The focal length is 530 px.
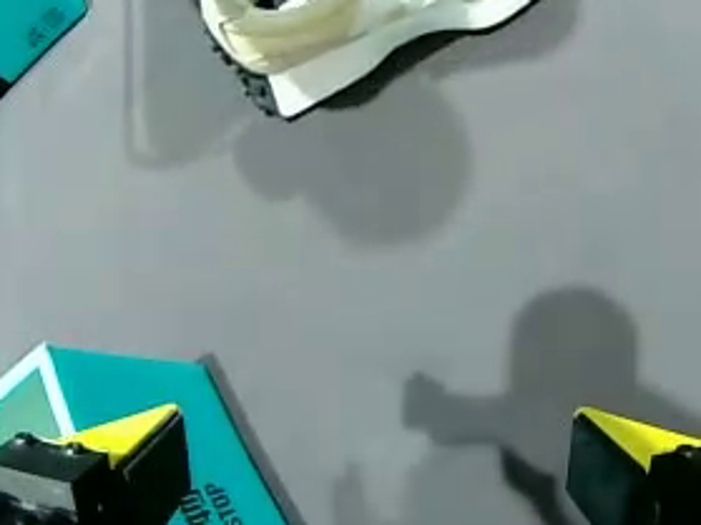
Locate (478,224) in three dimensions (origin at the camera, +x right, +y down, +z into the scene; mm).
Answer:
(76, -22, 310)

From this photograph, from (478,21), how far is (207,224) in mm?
235

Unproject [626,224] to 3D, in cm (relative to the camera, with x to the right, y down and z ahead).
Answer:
(16.2, -2.1, 28.2)

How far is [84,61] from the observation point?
456mm

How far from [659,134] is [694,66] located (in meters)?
0.062

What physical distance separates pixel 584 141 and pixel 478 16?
111mm

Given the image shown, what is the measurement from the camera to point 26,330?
407 mm

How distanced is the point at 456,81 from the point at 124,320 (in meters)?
0.293

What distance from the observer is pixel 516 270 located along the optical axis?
298mm

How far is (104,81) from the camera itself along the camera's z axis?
1.437 ft

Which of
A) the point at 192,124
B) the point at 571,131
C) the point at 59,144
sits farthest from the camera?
the point at 59,144

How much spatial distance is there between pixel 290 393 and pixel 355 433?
48mm

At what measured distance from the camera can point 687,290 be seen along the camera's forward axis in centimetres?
26.3

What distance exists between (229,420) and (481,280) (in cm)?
18.2

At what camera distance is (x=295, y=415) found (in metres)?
0.320

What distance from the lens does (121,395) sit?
0.251 metres

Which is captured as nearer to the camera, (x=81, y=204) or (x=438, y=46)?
(x=438, y=46)

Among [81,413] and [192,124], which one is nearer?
[81,413]

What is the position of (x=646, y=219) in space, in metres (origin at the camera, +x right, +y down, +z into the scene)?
(0.174, -0.023, 0.279)

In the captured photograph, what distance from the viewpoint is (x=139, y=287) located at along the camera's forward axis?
1.230ft

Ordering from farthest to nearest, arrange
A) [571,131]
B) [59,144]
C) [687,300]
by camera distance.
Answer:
1. [59,144]
2. [571,131]
3. [687,300]

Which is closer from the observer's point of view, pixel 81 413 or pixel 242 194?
pixel 81 413

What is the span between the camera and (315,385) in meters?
0.320
